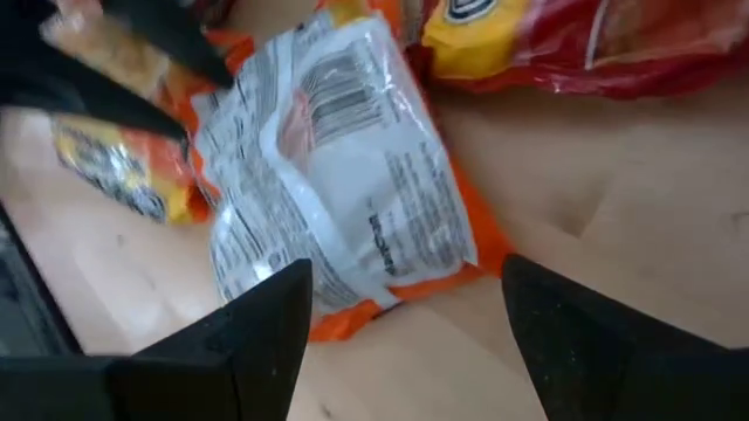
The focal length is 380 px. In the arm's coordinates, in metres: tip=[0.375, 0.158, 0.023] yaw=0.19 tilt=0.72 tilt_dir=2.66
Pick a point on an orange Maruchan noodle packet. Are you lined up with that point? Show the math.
Orange Maruchan noodle packet: at (342, 191)
Spot straight below the gripper: (431, 271)
Offset right in the picture: about -0.023 m
Offset up in the picture: about 0.026 m
Picture right, in the arm's axes = (cos(yaw), sin(yaw)) = (cos(0.19), sin(0.19)) = (0.982, 0.189)
Picture up, in the arm's axes = (-sin(yaw), cos(yaw)) = (-0.189, 0.982)
Move = offset right * picture right + offset up * picture up = -0.023 * (0.982, 0.189) + 0.026 * (-0.189, 0.982) = (-0.027, 0.021) m
Target = tip + move = (0.375, 0.158) + (-0.027, 0.021) = (0.348, 0.179) m
Distance to move = sqrt((-0.027)^2 + 0.021^2) = 0.034 m
Lined up (within 0.02 m)? 0.034 >= 0.02, so no
